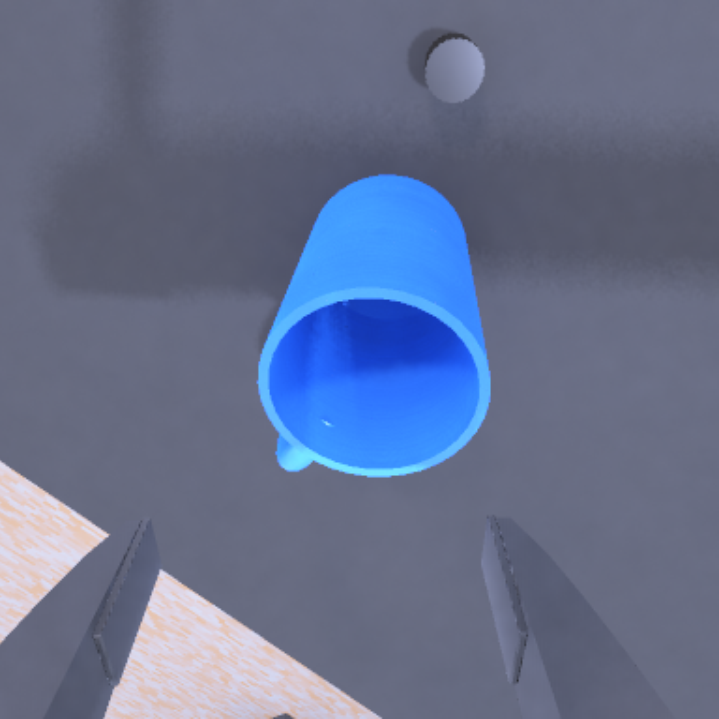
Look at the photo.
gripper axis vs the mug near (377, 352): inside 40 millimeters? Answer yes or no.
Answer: Yes.
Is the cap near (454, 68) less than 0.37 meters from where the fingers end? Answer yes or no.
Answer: Yes.
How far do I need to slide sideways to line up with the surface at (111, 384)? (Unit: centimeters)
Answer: Left: 11.7 centimeters.
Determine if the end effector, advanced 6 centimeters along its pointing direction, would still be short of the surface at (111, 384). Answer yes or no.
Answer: Yes.
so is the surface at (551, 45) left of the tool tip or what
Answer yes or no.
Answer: No.
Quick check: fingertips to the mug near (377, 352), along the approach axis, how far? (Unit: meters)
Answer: Roughly 0.102 meters.
